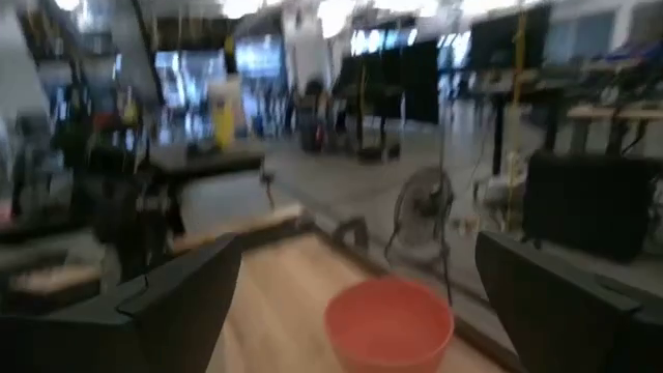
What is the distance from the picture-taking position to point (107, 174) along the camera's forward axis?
465 millimetres

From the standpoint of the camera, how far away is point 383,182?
11.295 ft

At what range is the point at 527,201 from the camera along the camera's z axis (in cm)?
207.9

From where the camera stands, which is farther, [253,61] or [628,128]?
[253,61]

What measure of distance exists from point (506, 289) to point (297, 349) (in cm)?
40.9

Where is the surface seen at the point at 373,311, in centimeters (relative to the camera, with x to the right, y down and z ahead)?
(5.9, 16.5, 45.4)

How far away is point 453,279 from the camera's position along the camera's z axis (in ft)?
6.17

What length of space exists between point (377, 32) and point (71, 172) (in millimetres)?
4228

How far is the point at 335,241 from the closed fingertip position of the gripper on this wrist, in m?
0.61

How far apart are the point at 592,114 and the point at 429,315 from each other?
2.38 meters

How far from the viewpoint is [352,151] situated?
4.48m

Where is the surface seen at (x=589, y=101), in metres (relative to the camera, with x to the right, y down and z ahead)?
(1.784, -0.602, 2.289)

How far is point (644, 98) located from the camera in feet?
7.24

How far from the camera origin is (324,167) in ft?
13.43

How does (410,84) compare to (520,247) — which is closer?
(520,247)

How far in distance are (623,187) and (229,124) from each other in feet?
6.71

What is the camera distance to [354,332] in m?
0.44

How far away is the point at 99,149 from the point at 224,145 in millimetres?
590

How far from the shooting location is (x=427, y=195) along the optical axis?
207.6 centimetres

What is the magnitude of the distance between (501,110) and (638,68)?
866mm

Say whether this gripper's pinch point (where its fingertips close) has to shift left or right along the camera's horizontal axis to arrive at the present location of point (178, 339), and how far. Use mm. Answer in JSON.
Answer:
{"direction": "left", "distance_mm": 43}

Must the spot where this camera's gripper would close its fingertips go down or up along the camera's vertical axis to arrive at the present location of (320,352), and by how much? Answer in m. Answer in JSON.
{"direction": "down", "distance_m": 0.195}

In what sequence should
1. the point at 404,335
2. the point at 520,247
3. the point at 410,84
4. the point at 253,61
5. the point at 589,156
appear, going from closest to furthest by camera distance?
the point at 520,247 → the point at 404,335 → the point at 589,156 → the point at 410,84 → the point at 253,61

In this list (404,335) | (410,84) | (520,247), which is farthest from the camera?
(410,84)

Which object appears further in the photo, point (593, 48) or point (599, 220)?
point (593, 48)

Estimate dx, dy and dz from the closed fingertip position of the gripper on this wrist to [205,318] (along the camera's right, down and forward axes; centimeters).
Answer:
(-4.1, 1.4, -2.5)

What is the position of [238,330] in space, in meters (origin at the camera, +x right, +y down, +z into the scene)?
(-0.132, 0.206, 0.491)
